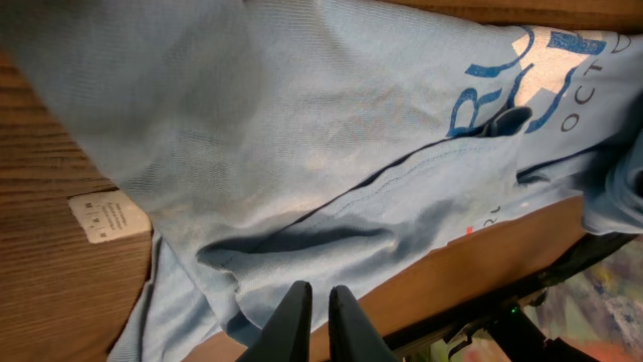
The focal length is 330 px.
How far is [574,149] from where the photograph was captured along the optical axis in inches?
10.96

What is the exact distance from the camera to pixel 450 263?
0.340m

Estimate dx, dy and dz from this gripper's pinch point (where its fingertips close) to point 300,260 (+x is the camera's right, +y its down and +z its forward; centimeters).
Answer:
(-1.1, 1.1, 9.0)

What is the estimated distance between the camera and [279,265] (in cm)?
17.7

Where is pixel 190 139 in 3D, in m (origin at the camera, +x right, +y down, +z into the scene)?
(-0.049, -0.016, 0.121)

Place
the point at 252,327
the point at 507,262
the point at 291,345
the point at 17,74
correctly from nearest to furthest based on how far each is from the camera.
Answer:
1. the point at 291,345
2. the point at 17,74
3. the point at 252,327
4. the point at 507,262

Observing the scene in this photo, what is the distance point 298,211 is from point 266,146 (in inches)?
1.94

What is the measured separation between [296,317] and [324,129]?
0.301 feet

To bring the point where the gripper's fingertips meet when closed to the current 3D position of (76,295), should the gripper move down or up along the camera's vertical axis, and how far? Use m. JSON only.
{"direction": "down", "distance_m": 0.019}

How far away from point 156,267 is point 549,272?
2.159ft

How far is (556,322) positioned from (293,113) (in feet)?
3.971

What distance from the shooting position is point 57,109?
96mm

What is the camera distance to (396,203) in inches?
8.26

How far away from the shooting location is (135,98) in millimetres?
103

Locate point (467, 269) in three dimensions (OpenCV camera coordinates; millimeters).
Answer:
(170, 103, 380)

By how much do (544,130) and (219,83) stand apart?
0.759 feet

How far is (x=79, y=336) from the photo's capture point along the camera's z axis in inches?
6.64

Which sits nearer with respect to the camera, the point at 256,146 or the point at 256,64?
the point at 256,64

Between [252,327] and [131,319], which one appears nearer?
[131,319]

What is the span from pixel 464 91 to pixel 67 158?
0.572ft

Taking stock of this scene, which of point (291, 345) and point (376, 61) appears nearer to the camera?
point (291, 345)

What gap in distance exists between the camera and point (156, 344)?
193 mm

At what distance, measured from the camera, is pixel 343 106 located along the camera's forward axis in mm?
142

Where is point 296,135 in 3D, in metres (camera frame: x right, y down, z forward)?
(-0.011, -0.020, 0.140)

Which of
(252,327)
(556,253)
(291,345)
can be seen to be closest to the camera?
(291,345)

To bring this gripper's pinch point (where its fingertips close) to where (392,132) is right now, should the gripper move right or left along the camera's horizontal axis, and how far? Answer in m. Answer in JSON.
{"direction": "right", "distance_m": 0.036}

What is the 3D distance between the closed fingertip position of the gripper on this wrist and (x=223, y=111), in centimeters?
7.4
